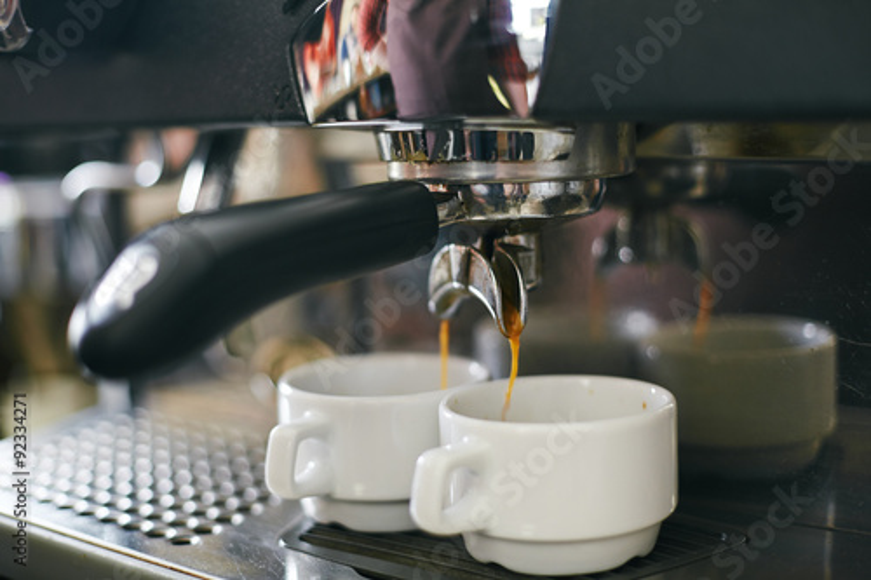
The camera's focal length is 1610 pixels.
Operator: teleop here, will the white ceramic cup located at (x=551, y=472) fit between the pads at 1.1 inches open? Return a boolean.
Robot: False
Operator: Tell me how far it is between the double spout located at (x=486, y=281) and the white ceramic cup located at (x=551, y=472). Round it.
Robot: Roughly 3 inches
Operator: What depth would a depth sensor at the camera report for the white ceramic cup located at (x=551, y=472)? Round it.
Robot: Roughly 20 inches
Operator: What's the minimum gripper opening that fits around the black portafilter handle located at (x=239, y=272)? Round it.
Robot: Roughly 1 inch
Operator: Quick one: depth of the double spout located at (x=486, y=281)? Round it.
Robot: Roughly 21 inches
Operator: Estimate the distance between the camera and the black portafilter handle located at (x=239, y=272). Round it.
Robot: Roughly 17 inches
